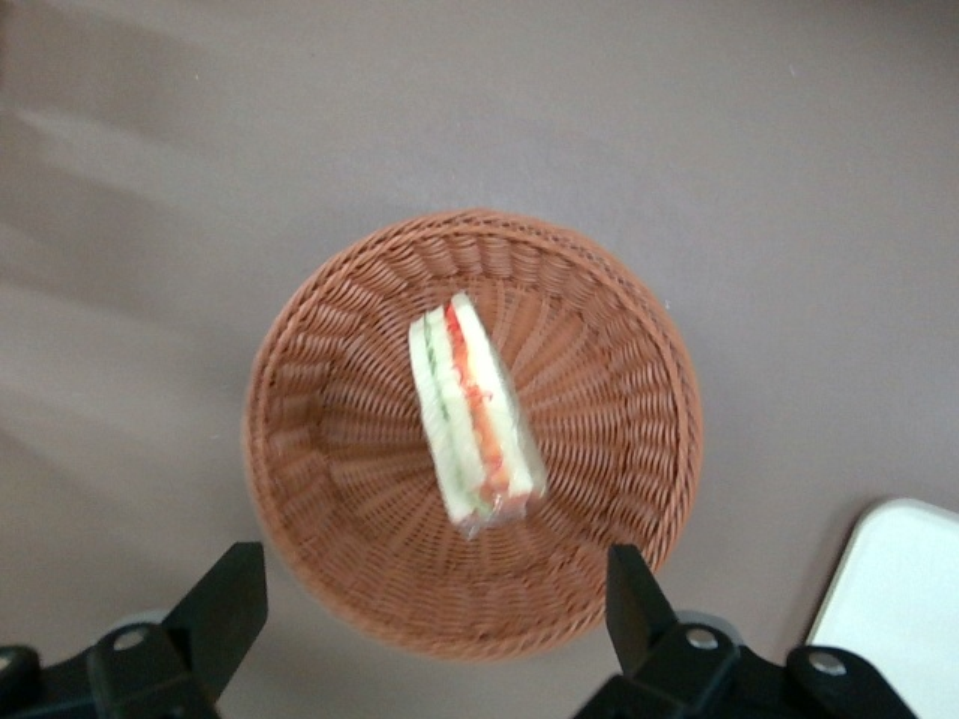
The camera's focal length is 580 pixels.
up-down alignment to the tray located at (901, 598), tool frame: Down 6.4 inches
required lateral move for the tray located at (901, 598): Right
